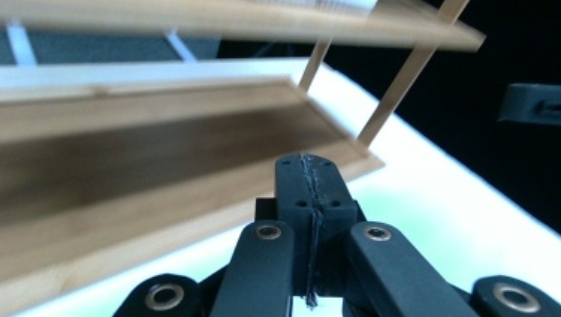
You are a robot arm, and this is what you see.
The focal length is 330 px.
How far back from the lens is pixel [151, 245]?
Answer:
24.5 centimeters
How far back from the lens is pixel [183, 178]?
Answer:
31.1 centimeters
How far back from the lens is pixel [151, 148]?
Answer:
32.5 centimeters
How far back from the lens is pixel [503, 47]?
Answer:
98.0 centimeters
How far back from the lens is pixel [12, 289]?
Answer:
19.3 centimeters
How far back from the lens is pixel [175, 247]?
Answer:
25.3 centimeters
